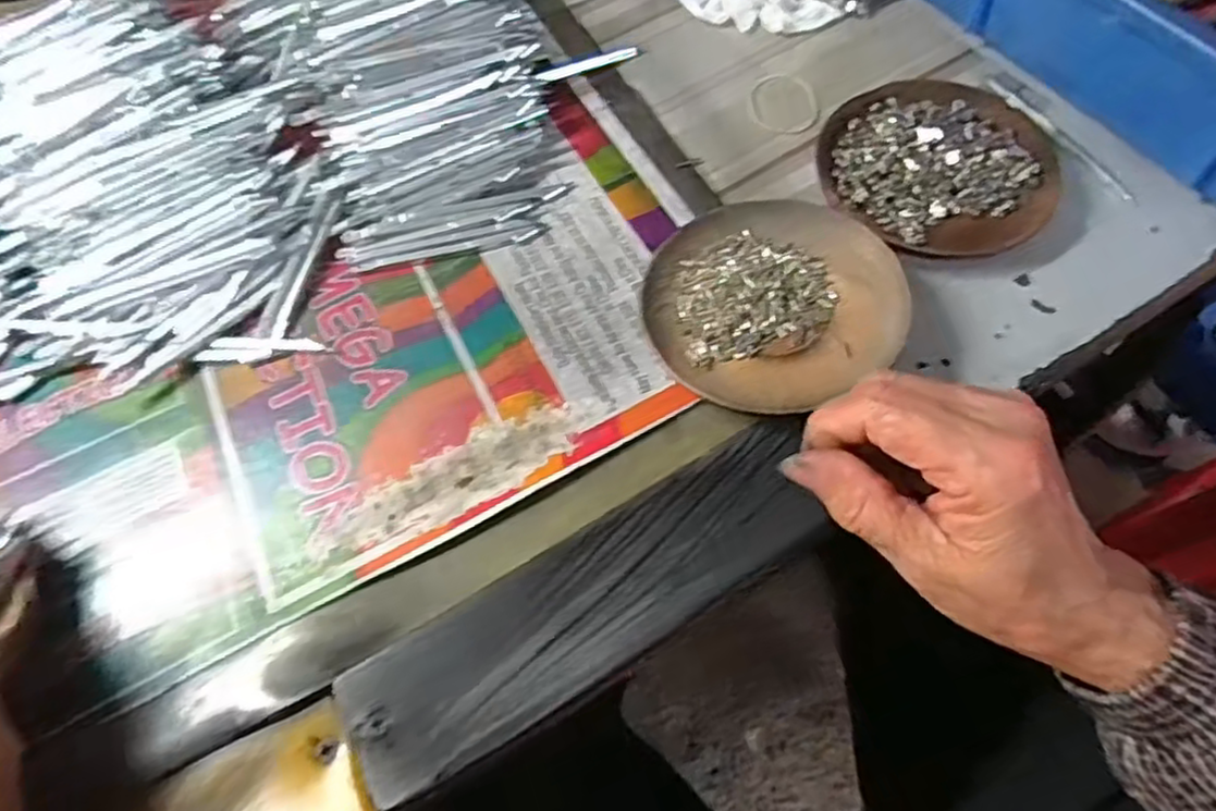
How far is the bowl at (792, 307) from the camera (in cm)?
34.5
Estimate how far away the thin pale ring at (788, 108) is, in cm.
42.6
